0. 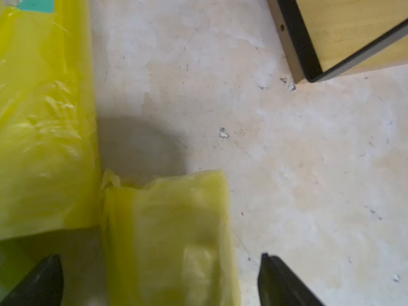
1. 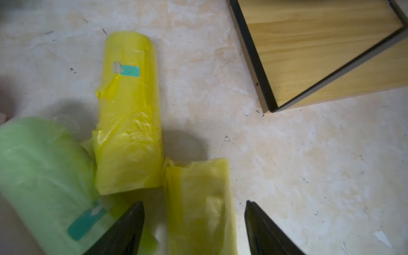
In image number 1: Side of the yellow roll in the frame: left.
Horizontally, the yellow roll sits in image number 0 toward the left.
